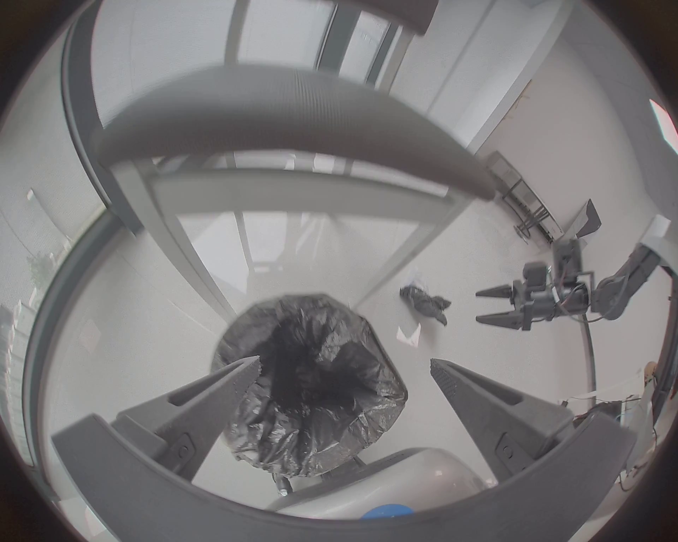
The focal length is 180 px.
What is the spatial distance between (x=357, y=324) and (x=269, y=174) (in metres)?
0.208

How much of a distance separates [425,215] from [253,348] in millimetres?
253

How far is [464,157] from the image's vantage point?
0.473 feet

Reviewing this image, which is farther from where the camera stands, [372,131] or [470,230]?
[470,230]

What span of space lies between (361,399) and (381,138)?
0.283 meters

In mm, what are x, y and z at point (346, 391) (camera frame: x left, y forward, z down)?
(-12, 243, 177)

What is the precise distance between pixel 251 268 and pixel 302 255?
160mm

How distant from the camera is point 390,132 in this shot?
101mm

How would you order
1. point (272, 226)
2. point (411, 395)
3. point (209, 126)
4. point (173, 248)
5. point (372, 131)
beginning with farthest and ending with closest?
point (272, 226) > point (411, 395) > point (173, 248) > point (372, 131) > point (209, 126)

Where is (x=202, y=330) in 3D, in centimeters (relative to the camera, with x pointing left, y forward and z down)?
(33.4, 37.4, 14.3)

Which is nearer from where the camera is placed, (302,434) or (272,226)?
(302,434)

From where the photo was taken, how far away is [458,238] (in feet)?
2.977

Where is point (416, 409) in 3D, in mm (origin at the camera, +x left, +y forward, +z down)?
(-225, 432, 399)

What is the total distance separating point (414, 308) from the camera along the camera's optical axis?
0.591 m

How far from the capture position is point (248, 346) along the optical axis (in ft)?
0.649

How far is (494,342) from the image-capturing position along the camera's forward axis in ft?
2.074

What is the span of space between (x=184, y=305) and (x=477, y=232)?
5.013 feet

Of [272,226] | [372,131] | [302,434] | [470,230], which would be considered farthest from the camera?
[470,230]

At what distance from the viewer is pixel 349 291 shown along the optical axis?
0.557 m

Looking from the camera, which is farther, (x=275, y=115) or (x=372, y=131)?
(x=372, y=131)

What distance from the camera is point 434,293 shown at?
0.655 metres

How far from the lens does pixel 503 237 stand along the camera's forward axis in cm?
120.7

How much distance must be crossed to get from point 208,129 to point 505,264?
1.541m
